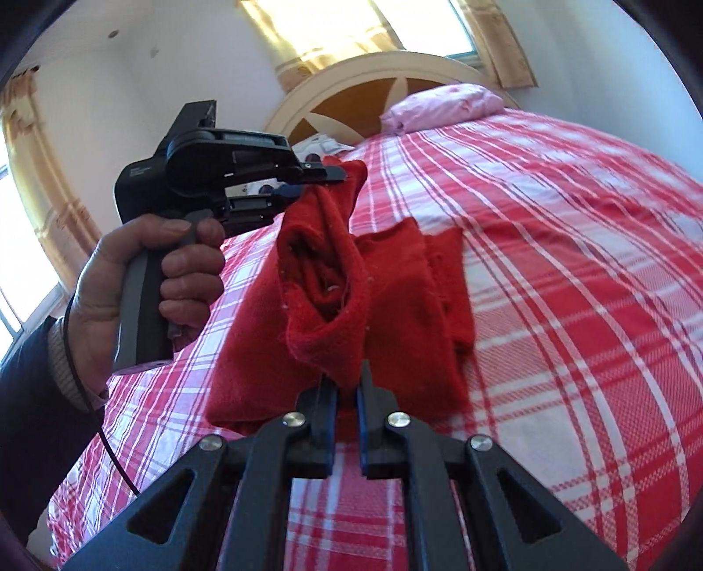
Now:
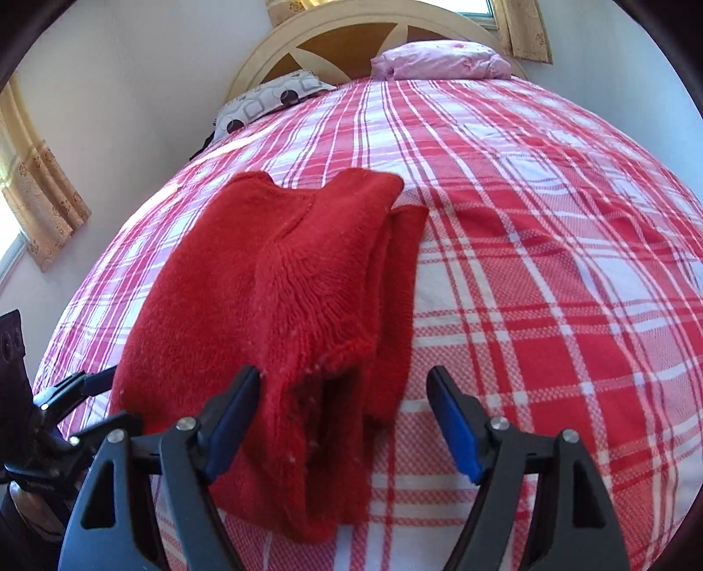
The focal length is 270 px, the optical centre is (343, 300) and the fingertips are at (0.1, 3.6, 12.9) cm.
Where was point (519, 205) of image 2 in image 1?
[527, 215]
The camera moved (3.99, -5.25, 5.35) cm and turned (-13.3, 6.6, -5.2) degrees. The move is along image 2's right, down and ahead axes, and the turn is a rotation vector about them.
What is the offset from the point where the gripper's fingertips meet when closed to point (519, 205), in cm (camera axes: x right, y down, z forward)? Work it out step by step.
Match in image 1: (527, 215)
Lens distortion: large, but it has little effect on this depth
Without the rotation = (527, 215) rotated by (13.3, -6.6, 5.2) degrees = (509, 166)
Shift in y = 166 − 205 = -39 px
Pixels from centre = 166 − 300 = -134 px
Depth = (focal length × move down − pixels from centre × move ahead) / shift = (270 × (-5.25) − (-134) × 5.35) / (-39) = (-1417.5 − (-716.9)) / (-39) = -700.6 / (-39) = 18.0 cm
Right of the camera ≈ 14.7 cm
Down from the camera ≈ -7.9 cm
From the fingertips = (right, down, depth) − fingertips = (14.7, -7.9, 18.0) − (0.1, 3.6, 12.9) = (14.6, -11.5, 5.1) cm
Would the fingertips close on that exact spot? no
